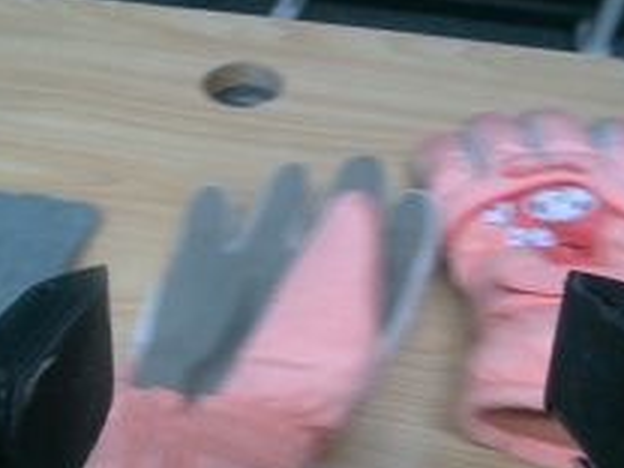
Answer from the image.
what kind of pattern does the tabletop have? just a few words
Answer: light wood grain
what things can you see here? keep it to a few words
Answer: pink and grey gloves, grey cloth-like item, table, black gripper fingers
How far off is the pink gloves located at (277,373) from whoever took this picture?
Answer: about 209mm
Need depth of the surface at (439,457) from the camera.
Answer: about 238mm
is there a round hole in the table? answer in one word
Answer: yes
